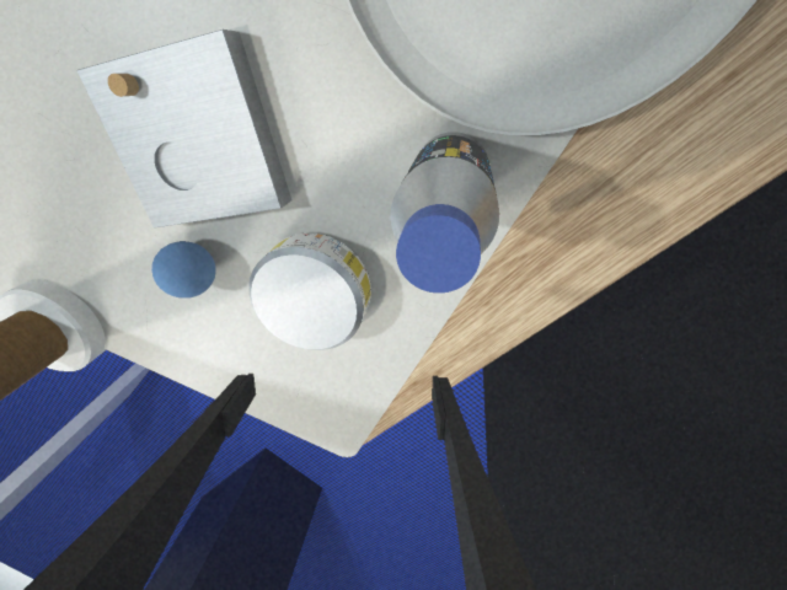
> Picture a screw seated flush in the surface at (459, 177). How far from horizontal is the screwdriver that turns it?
22°.
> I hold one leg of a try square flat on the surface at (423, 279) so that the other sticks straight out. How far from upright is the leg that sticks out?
0°.
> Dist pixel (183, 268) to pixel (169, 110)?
10.2 cm.
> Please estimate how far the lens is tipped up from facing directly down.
31°.
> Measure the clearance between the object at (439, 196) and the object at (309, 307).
6.4 cm.
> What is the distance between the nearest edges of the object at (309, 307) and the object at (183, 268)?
3.4 cm.
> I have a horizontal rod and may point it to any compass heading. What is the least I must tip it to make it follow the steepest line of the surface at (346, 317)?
0°.
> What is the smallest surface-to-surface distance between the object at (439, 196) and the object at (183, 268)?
16.1 cm.
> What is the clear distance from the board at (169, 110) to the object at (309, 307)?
2.3 cm.
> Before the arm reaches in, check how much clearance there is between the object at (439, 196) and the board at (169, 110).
8.9 cm.
